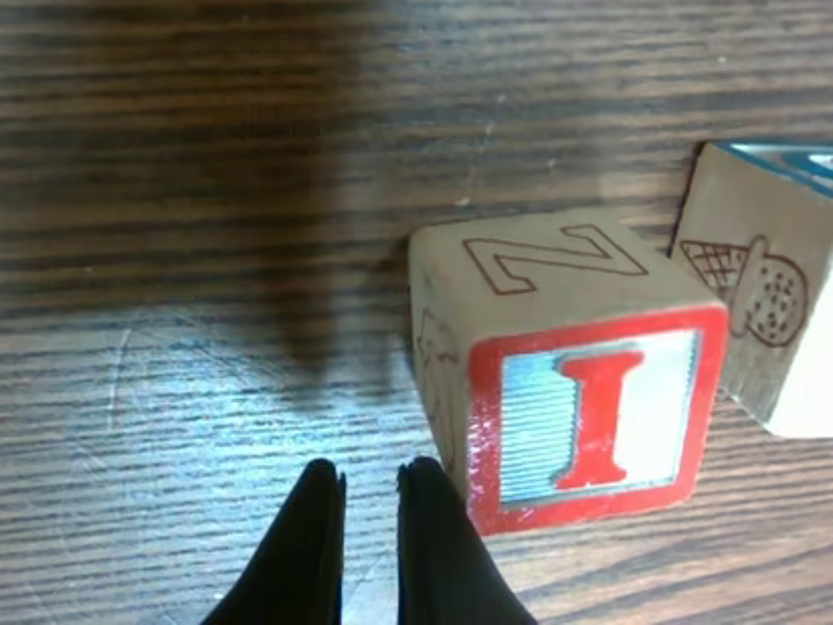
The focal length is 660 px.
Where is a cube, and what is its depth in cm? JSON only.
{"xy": [573, 332], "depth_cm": 7.1}
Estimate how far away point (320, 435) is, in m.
0.109
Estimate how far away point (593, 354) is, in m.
0.072
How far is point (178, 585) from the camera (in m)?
0.119
